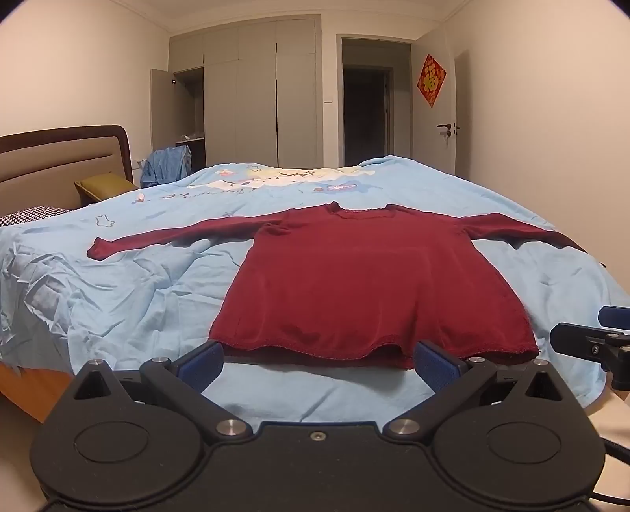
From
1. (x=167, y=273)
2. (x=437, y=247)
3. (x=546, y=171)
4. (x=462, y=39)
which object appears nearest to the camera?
(x=167, y=273)

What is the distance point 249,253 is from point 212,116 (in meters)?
3.104

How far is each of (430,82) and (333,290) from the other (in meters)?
2.836

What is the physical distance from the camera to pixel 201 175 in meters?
1.582

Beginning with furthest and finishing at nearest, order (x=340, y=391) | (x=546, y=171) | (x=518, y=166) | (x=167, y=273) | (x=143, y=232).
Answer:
(x=518, y=166)
(x=546, y=171)
(x=143, y=232)
(x=167, y=273)
(x=340, y=391)

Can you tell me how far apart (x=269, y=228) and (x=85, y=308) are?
1.186ft

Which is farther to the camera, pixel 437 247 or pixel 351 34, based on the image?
pixel 351 34

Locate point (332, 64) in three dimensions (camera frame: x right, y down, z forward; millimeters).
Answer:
(116, -2189, 2607)

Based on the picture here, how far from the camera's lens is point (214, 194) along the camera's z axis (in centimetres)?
112.2

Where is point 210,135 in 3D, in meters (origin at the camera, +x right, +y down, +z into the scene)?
(-1.248, -1.493, 2.899)

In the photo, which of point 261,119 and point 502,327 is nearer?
point 502,327

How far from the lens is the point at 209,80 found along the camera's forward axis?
265.2 cm

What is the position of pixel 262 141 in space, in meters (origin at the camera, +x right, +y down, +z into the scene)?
(-0.638, -1.375, 2.936)

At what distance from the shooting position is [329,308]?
1.071 feet

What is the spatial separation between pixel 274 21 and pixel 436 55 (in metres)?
1.803

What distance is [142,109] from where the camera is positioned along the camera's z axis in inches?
89.80

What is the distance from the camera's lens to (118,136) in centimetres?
177.6

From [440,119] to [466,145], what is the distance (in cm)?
44.7

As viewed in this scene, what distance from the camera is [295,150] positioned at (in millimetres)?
2986

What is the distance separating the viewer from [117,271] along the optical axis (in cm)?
41.6

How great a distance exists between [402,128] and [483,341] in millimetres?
4420

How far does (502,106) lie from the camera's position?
1.782 meters

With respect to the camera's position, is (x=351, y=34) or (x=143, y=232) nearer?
(x=143, y=232)
